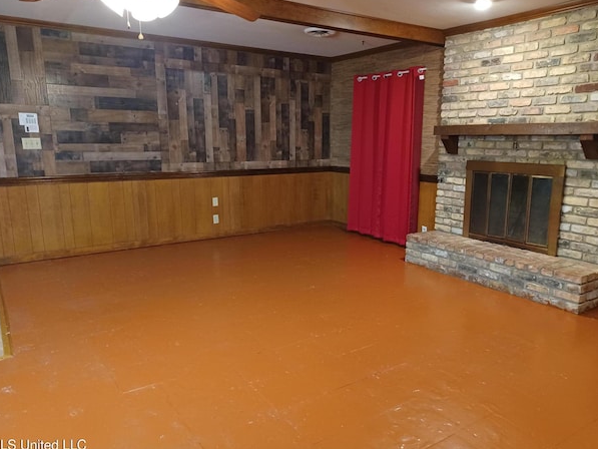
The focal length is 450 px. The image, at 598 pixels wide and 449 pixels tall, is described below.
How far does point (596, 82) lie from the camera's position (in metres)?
3.46

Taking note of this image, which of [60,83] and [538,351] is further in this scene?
[60,83]

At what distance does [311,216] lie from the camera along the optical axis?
6616 mm

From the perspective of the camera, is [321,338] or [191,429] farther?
[321,338]

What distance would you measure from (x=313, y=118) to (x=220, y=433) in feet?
16.6

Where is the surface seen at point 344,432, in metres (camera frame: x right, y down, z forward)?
(0.20, 0.94, 2.00)

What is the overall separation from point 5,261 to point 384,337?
154 inches

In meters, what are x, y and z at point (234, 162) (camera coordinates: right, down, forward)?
(-0.83, -0.80, 5.85)

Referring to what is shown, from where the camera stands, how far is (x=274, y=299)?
364cm

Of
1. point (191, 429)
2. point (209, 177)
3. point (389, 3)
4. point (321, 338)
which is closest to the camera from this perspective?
point (191, 429)

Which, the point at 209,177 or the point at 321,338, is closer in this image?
the point at 321,338

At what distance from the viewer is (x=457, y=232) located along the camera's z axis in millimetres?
4695

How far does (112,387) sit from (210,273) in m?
1.99

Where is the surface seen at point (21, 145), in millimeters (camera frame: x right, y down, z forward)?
(-2784, -789, 4543)

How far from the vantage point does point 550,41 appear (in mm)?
3726

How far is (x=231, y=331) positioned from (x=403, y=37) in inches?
125

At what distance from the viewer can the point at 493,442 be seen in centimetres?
193

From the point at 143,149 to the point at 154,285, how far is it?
191cm

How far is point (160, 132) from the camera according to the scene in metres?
5.26

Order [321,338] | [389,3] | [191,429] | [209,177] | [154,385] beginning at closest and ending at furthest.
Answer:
[191,429] < [154,385] < [321,338] < [389,3] < [209,177]

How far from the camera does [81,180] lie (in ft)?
16.0

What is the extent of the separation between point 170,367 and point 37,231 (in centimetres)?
299

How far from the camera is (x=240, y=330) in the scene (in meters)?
3.06
